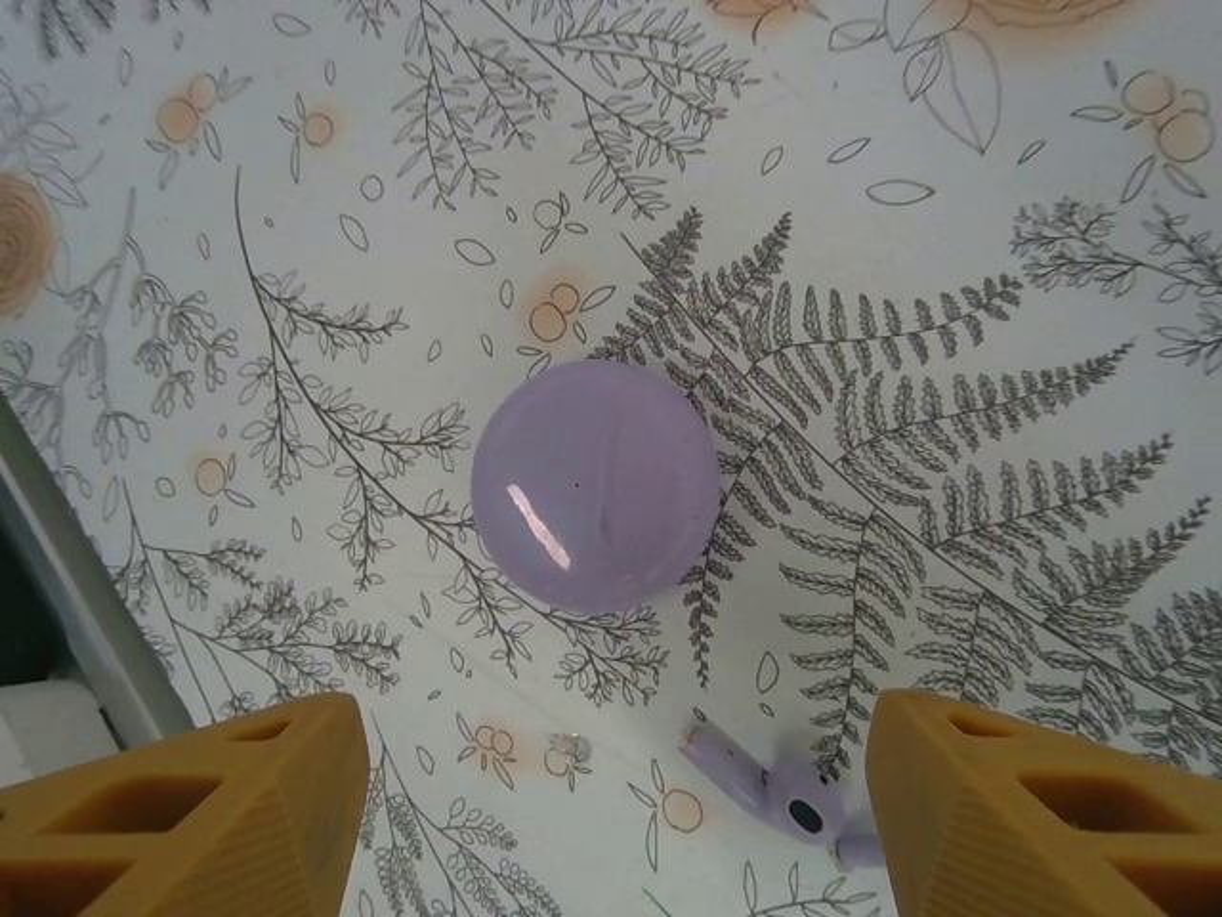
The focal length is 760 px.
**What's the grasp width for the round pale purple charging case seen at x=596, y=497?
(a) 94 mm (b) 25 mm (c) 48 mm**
(c) 48 mm

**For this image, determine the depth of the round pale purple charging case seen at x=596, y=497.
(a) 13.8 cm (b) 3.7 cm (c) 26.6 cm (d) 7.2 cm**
(a) 13.8 cm

